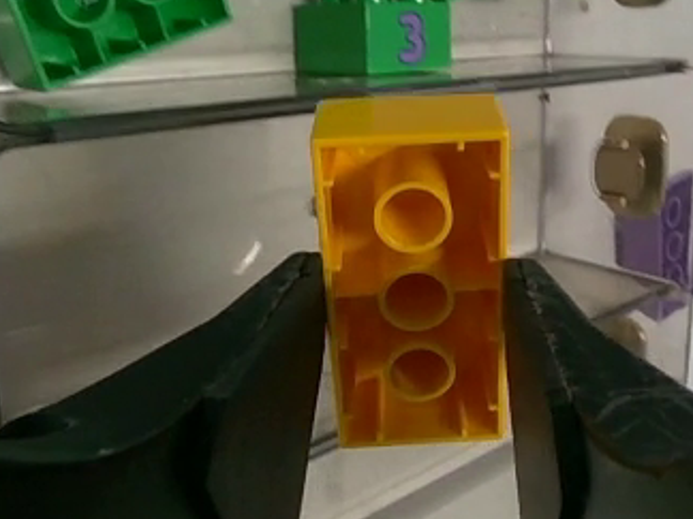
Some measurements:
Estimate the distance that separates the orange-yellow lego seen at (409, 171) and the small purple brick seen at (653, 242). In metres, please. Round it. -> 0.19
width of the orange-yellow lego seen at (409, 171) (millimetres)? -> 29
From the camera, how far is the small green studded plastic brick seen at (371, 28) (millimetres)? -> 222
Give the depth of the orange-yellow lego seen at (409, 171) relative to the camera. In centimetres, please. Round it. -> 13
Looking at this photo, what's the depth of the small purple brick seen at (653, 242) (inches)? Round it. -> 12
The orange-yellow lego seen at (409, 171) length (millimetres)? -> 62
